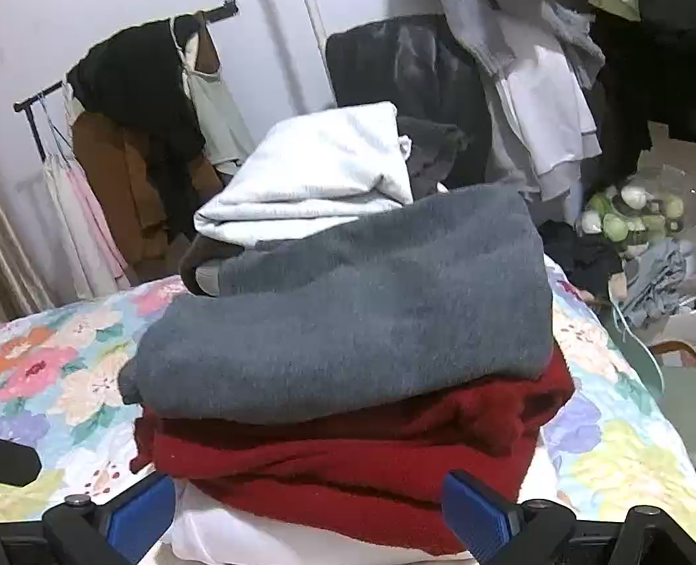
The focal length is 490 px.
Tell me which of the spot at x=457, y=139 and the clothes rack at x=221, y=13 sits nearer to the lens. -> the spot at x=457, y=139
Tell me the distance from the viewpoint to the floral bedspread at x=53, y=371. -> 66.0 cm
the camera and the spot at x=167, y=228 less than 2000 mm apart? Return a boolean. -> true
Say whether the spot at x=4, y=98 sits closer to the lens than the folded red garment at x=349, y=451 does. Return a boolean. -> false
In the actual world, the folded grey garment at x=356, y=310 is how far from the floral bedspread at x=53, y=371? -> 63.6 cm
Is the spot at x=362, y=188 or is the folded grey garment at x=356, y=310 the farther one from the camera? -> the spot at x=362, y=188
